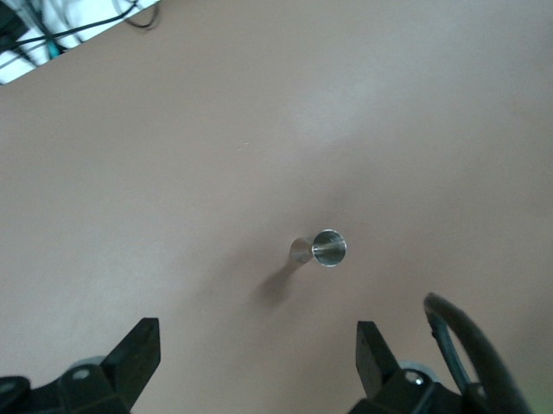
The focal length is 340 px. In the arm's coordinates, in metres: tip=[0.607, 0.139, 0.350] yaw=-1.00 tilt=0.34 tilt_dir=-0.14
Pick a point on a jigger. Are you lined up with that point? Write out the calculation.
Jigger: at (327, 252)
Going straight down, the gripper lands at: (219, 291)
Error right in the picture ≈ 0.137 m
Error up in the picture ≈ 0.055 m
Picture right, in the arm's axes = (cos(yaw), sin(yaw)) = (cos(-1.00), sin(-1.00)) = (0.540, -0.841)
Picture up, in the arm's axes = (-sin(yaw), cos(yaw)) = (0.841, 0.540)
Move = error right × picture right + error up × picture up = 0.137 × (0.540, -0.841) + 0.055 × (0.841, 0.540) = (0.120, -0.086) m
New position = tip + move = (0.607, 0.139) + (0.120, -0.086) = (0.727, 0.053) m
Length of the move = √(0.120² + (-0.086)²) = 0.148 m
Lined up (within 0.02 m)? 0.148 ≥ 0.02, so no
